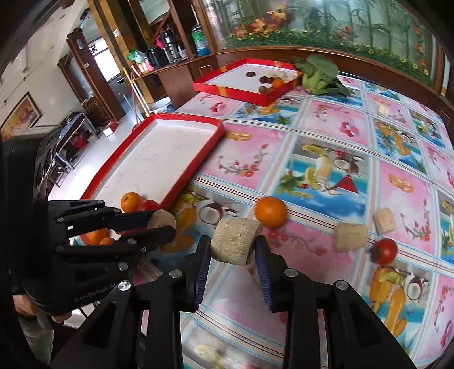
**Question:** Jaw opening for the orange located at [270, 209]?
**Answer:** ~3.3 cm

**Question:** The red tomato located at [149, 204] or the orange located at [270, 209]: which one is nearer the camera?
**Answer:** the orange

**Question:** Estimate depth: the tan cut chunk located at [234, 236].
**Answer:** ~11.1 cm

